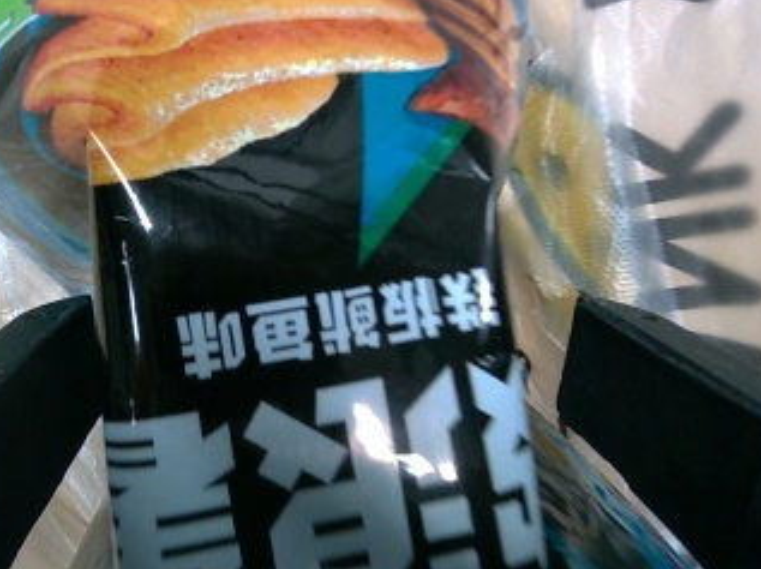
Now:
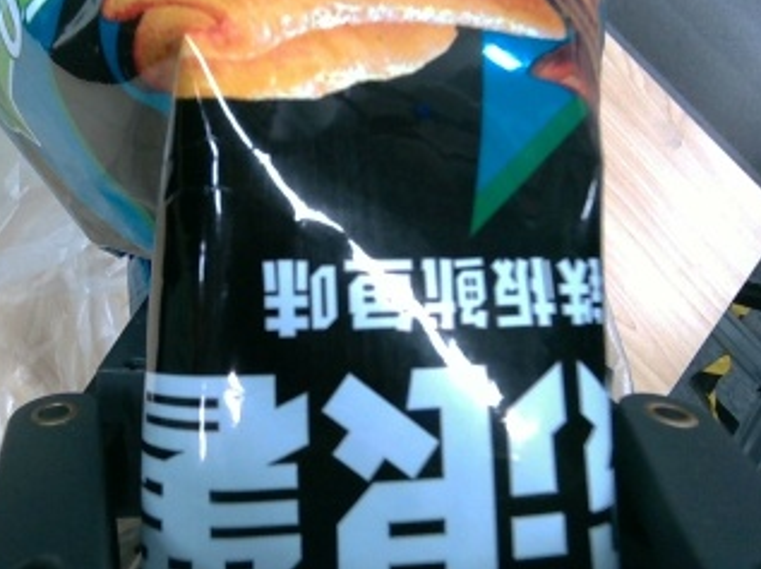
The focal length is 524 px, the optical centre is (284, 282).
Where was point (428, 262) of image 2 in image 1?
moved
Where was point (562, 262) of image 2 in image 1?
moved
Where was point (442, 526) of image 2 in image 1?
moved
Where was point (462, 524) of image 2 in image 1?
moved
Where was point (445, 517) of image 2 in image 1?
moved
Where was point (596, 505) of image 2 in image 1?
moved
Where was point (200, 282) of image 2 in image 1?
moved
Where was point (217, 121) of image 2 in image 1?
moved
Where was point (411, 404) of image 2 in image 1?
moved
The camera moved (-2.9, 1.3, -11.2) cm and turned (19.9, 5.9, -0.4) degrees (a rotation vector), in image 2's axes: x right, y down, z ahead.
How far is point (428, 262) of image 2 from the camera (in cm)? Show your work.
Match in image 1: it moved, so can't triangulate
Depth ~ 6.1 cm
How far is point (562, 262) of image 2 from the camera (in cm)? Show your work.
Match in image 1: it moved, so can't triangulate
Depth ~ 6.2 cm
